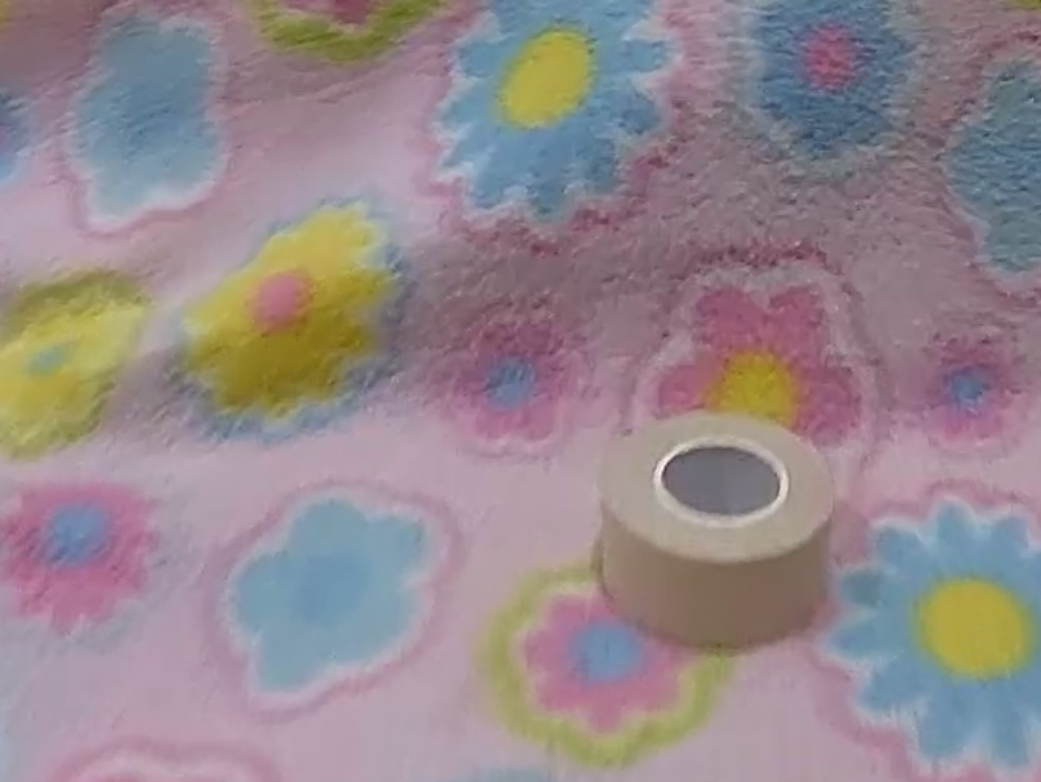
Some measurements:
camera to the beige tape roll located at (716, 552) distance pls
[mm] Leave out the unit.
216
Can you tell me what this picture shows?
A roll of beige tape sits on a fuzzy pink fabric printed with blue, yellow and pink flowers.
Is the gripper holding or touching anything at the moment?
No gripper is visible
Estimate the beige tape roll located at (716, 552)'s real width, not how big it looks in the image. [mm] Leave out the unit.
45
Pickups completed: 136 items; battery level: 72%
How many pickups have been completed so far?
136 items
